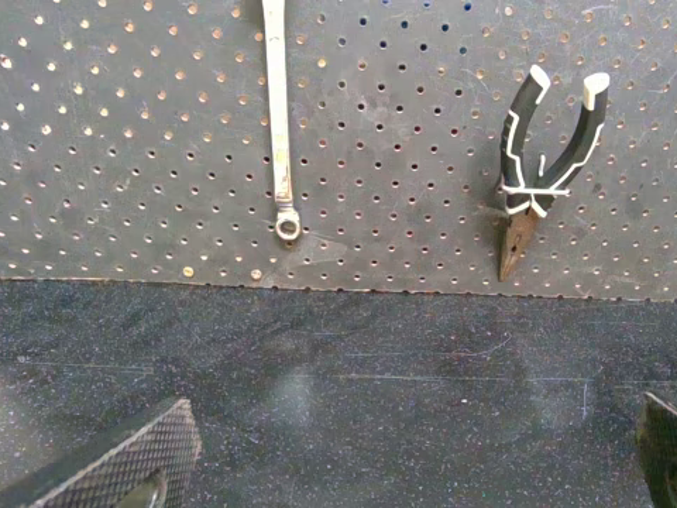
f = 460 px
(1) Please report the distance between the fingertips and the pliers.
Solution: 233 mm.
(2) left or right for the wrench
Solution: Left.
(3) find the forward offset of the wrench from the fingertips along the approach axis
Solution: 244 mm.
